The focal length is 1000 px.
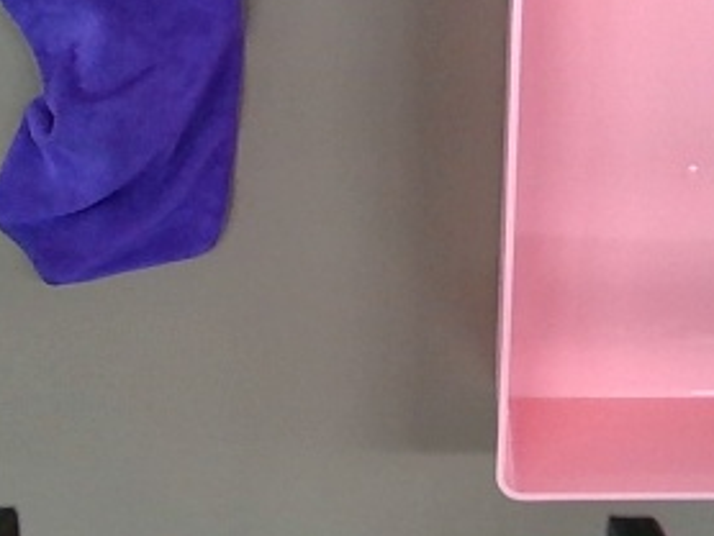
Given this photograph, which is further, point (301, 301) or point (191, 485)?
point (191, 485)

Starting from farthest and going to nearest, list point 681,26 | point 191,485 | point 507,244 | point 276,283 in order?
point 191,485, point 276,283, point 681,26, point 507,244

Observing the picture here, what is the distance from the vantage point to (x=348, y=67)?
1.895 feet

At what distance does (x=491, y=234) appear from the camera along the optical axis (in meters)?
0.609

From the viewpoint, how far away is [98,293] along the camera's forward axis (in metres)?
0.634

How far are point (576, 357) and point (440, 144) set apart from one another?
6.48 inches

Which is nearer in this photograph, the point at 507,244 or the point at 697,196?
the point at 507,244

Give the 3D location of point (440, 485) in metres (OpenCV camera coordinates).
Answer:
(0.056, 0.143, 0.674)

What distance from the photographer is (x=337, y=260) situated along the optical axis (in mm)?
620

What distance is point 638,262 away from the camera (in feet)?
2.004

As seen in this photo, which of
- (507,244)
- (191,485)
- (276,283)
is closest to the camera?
(507,244)

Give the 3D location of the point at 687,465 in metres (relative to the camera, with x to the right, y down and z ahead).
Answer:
(0.189, 0.112, 0.575)

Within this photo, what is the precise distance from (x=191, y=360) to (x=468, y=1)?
11.23 inches

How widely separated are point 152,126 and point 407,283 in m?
0.182

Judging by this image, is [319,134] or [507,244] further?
[319,134]

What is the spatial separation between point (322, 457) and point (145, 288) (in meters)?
0.161

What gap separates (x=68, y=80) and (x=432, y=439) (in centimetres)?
32.1

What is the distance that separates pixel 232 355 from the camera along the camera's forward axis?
2.119 feet

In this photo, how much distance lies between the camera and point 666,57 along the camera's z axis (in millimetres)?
566

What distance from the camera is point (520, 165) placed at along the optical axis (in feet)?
1.943

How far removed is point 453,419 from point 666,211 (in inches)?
7.51

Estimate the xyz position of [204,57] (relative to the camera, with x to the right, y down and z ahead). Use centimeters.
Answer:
(-8.7, -12.0, 56.1)

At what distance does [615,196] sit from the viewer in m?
0.596
